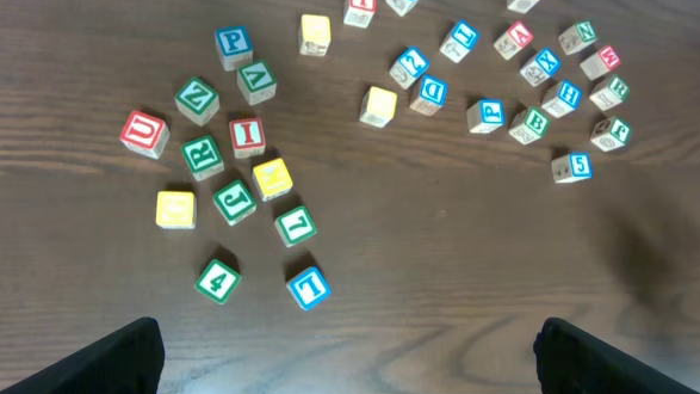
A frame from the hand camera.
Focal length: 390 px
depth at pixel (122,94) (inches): 14.9
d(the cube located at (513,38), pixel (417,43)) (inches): 4.8
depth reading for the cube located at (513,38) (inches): 19.3
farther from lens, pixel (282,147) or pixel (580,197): pixel (580,197)
